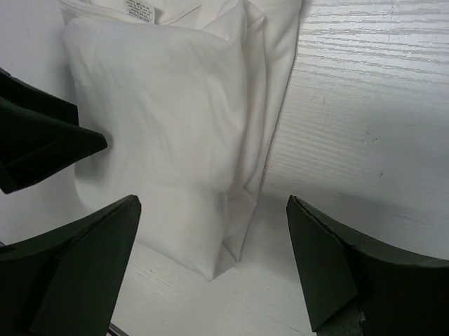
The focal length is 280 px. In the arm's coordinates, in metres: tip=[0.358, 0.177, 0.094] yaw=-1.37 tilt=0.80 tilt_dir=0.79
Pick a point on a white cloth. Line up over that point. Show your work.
White cloth: at (181, 91)
Spot straight below the gripper: (268, 171)
Offset right in the image ≈ -0.054 m
Offset up in the image ≈ 0.061 m
Image right, in the arm's axes = (cos(yaw), sin(yaw)) = (cos(-1.37), sin(-1.37)) = (0.199, -0.980)
Image up, in the arm's axes = (-sin(yaw), cos(yaw)) = (0.980, 0.199)
Move = offset right · image right + offset up · image up = -0.054 · (0.199, -0.980) + 0.061 · (0.980, 0.199) = (0.049, 0.065) m
Goal = tip + move = (0.358, 0.177) + (0.049, 0.065) = (0.407, 0.242) m
Distance to move = √(0.049² + 0.065²) = 0.081 m
Lined up before the move (within 0.02 m)? 0.081 ≥ 0.02, so no
